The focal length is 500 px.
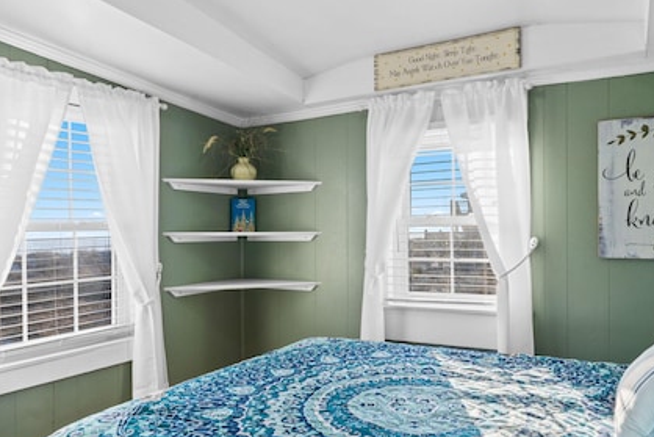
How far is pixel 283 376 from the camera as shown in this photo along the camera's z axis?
209 centimetres

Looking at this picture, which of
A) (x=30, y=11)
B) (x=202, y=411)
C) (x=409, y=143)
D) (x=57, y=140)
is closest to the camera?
(x=202, y=411)

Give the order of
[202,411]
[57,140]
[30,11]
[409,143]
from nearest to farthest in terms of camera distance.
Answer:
[202,411] < [30,11] < [57,140] < [409,143]

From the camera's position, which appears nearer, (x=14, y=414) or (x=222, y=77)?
(x=14, y=414)

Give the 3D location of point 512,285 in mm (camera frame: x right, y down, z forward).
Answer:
(1098, 399, 2859)

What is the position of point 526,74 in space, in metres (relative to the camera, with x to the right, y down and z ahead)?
(1.17, -0.84, 2.88)

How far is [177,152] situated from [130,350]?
1300mm

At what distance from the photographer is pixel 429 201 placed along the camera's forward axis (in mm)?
3321

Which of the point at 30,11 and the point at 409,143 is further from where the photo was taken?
the point at 409,143

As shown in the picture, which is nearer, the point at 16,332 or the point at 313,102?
the point at 16,332

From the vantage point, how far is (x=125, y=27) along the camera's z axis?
2.38m

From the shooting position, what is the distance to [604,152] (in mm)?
2695

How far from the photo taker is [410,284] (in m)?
3.39

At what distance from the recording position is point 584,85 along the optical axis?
279cm

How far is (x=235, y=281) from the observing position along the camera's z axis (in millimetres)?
3761

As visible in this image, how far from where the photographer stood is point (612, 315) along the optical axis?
105 inches

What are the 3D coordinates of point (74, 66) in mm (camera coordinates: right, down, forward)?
(-1332, -800, 2793)

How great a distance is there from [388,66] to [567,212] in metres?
1.41

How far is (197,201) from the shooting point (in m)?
3.60

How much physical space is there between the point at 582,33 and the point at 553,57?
0.18 metres

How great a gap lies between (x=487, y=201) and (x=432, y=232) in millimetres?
474

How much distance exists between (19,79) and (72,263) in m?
0.97

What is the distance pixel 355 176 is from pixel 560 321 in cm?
163
